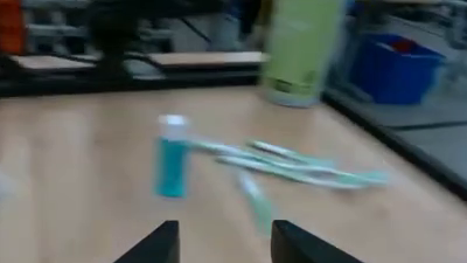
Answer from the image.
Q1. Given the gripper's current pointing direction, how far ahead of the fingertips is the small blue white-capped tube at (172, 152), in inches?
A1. 11.1

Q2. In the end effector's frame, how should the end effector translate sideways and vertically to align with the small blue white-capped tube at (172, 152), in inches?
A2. left: 1.1, down: 2.6

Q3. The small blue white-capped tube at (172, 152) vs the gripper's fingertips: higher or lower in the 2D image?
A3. higher

